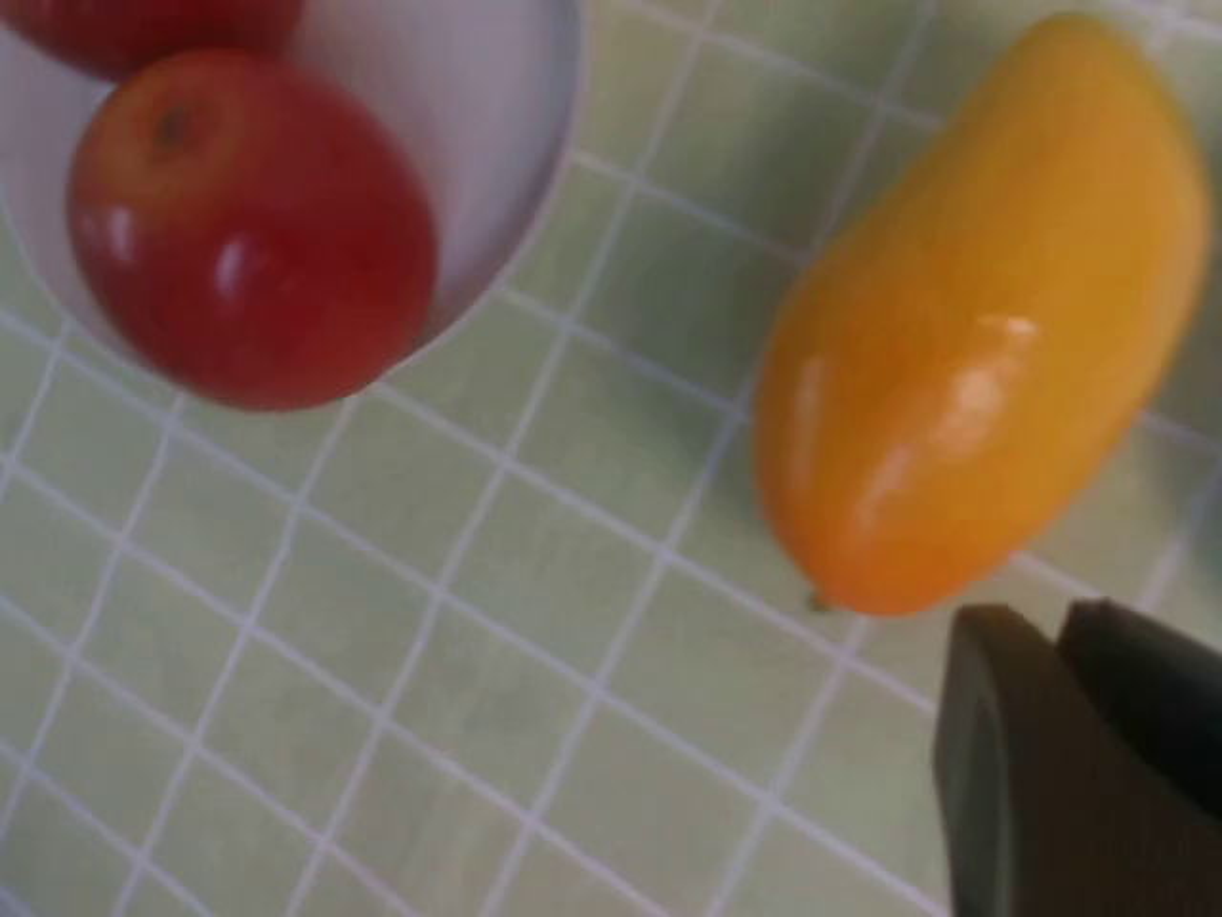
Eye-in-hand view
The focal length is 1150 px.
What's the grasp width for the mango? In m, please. 0.063
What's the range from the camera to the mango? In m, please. 0.205
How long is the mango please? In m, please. 0.106
